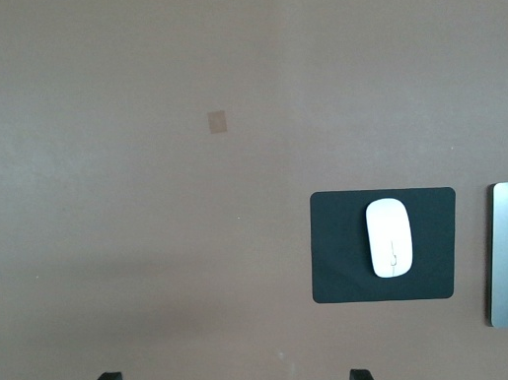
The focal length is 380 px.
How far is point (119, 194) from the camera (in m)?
0.543
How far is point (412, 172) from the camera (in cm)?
54.1
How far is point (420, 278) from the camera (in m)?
0.558
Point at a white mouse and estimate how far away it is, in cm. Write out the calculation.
Position in the image: (388, 217)
Endpoints: (384, 199), (396, 276)
Size in pixels = √((396 − 384)² + (276 − 199)²) = 78 px
Real size ≈ 11.0 cm
Depth = focal length × real size ÷ size in pixels = 380 × 11.0 ÷ 78 = 53.6 cm
